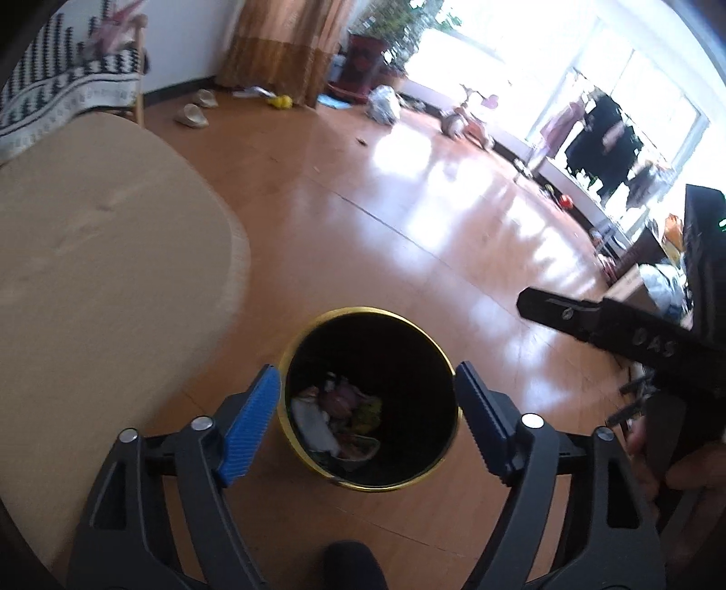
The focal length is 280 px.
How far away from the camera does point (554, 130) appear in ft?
4.885

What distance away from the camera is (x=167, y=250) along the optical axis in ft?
0.427

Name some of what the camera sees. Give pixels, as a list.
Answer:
- round wooden table (91, 282)
- clothes rack (603, 137)

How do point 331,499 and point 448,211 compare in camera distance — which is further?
point 448,211

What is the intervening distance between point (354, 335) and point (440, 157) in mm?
1589

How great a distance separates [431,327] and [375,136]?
4.100 ft

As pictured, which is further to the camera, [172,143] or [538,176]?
[538,176]

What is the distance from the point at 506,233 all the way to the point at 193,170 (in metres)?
1.412

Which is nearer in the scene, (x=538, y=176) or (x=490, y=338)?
(x=490, y=338)

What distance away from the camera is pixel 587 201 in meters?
2.143

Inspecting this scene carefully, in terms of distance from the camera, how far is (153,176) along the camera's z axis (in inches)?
6.24

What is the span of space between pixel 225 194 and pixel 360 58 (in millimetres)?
1682

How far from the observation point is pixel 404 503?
1.464 ft

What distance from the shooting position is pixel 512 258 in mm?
1143

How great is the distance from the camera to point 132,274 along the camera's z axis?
0.113 metres

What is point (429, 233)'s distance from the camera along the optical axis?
1.006m

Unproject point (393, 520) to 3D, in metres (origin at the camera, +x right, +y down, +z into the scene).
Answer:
(0.060, 0.453, 0.418)

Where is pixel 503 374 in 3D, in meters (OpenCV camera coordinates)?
(0.417, 0.240, 0.729)
